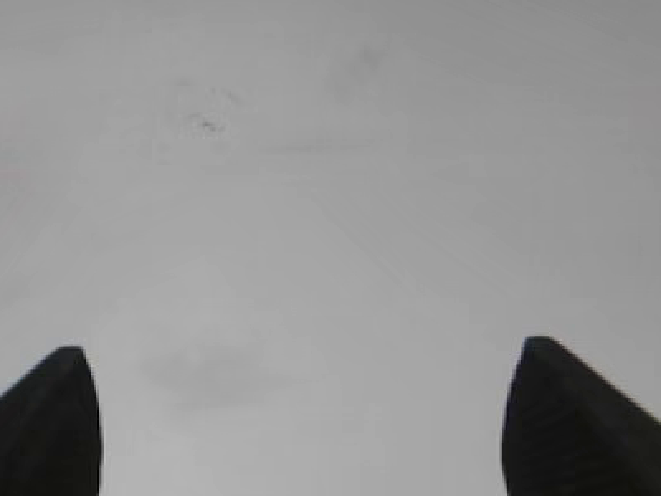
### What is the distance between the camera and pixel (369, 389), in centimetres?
35.5cm

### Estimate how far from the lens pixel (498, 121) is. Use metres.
0.462m

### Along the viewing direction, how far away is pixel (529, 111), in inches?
18.4in

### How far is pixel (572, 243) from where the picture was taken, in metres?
0.406m

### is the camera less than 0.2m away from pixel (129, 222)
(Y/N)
N

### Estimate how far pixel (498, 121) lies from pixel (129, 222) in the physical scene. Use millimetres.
212mm

